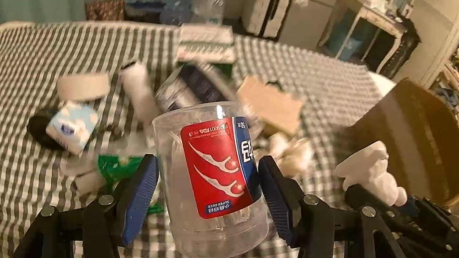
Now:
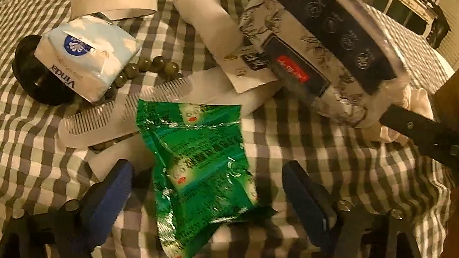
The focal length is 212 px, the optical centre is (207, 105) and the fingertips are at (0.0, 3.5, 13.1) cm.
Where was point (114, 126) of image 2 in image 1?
[88, 164]
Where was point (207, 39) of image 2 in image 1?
[138, 112]
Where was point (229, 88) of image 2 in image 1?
[145, 145]
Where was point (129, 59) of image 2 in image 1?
[94, 128]
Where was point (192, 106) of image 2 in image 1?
[124, 157]
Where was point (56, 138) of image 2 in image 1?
[58, 170]
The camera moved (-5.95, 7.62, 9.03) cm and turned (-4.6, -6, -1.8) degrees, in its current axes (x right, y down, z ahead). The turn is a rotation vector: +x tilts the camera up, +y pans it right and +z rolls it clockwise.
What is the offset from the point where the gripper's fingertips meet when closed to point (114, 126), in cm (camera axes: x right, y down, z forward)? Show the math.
Same point in image 1: (88, 164)
Lens distortion: too large to triangulate
Estimated depth ≈ 12.8 cm
Right of the camera ≈ -6.1 cm
Down from the camera ≈ 1.4 cm
Offset = (right, down, depth) − fingertips = (-6.1, 1.4, 12.8) − (0.0, 3.5, 13.1) = (-6.1, -2.1, -0.3) cm
Between the fingers? no
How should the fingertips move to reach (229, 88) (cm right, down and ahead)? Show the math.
Same point in image 1: (145, 145)
Lens distortion: too large to triangulate
Estimated depth ≈ 15.1 cm
Right of the camera = (x − centre x) × depth ÷ focal length = (229 − 207) × 15.1 ÷ 212 = 1.6 cm
Down from the camera = (y − centre y) × depth ÷ focal length = (88 − 105) × 15.1 ÷ 212 = -1.2 cm
Offset = (right, down, depth) − fingertips = (1.6, -1.2, 15.1) − (0.0, 3.5, 13.1) = (1.6, -4.7, 2.0) cm
Between the fingers? no
